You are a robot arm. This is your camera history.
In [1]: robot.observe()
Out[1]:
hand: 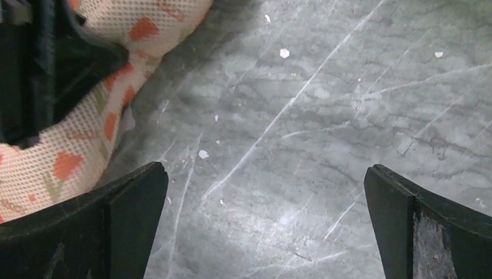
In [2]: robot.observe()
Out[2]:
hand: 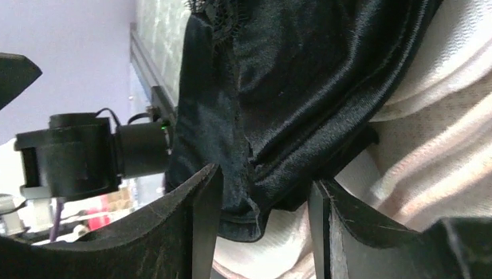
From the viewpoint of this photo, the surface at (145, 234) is 75 mm away.
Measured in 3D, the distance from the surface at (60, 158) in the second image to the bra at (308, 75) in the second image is 300 mm.
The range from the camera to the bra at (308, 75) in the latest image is 126 mm.
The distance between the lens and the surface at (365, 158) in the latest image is 141 mm.
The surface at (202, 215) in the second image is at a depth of 105 mm.
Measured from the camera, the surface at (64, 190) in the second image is 350 mm away.
